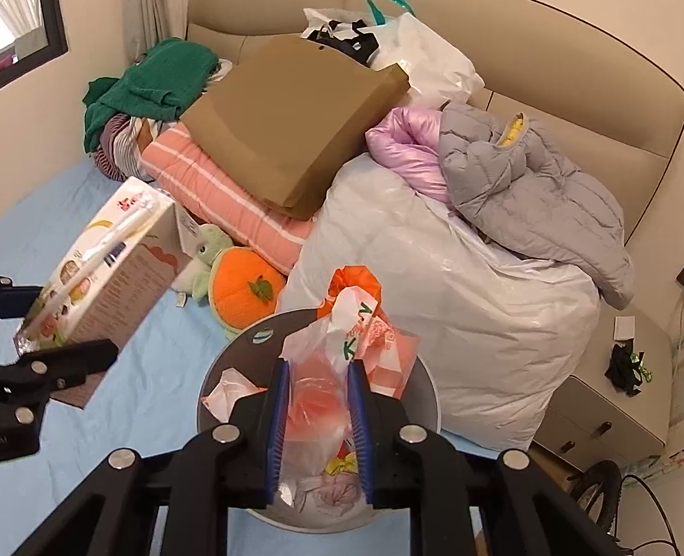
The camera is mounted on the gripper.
The spot at pixel x=67, y=476 is at a depth of 0.378 metres.
The spot at pixel x=67, y=476 lies at a distance from the spot at pixel x=423, y=274 of about 0.682 metres.
The spot at pixel x=365, y=54 lies at a distance from the spot at pixel x=42, y=324 of about 0.657 metres.
